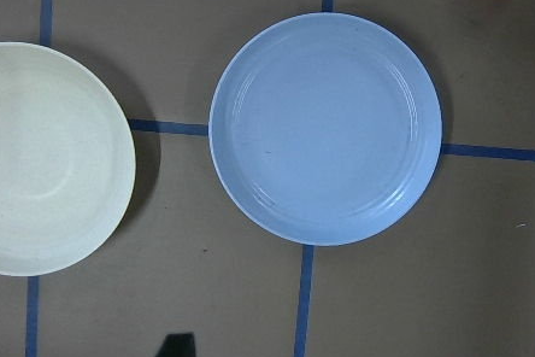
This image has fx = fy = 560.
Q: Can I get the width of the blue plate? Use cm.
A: 20.1 cm
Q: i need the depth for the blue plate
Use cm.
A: 50.2 cm
